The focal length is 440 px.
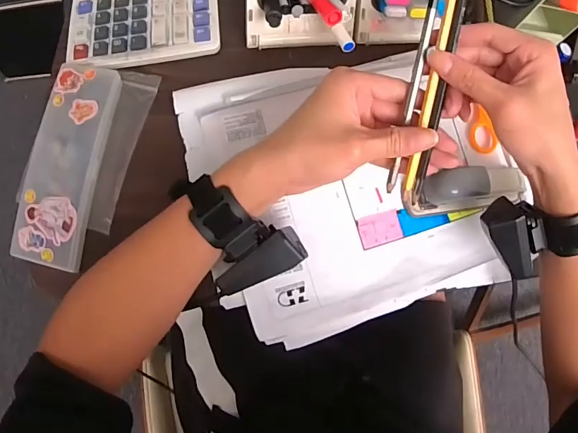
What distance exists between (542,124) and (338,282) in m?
0.21

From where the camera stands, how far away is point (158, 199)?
373mm

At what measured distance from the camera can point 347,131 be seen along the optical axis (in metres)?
0.29

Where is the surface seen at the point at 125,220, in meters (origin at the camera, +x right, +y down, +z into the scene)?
(-0.144, 0.007, 0.366)

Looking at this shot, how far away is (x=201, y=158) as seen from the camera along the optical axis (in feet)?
1.23

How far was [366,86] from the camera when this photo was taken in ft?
0.97

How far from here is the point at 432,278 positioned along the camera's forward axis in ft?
1.24

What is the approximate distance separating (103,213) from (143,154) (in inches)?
2.54

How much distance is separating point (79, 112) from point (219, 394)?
372mm

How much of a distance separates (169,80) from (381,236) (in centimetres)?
24.5

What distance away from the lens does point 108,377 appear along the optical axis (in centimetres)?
30.3

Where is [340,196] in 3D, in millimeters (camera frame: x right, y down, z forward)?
(45, -18, 380)

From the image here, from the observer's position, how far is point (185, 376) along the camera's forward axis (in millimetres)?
580

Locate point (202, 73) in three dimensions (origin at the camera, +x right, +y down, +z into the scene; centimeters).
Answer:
(-8.6, -13.4, 39.5)

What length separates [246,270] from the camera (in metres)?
0.33

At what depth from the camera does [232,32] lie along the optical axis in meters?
0.41
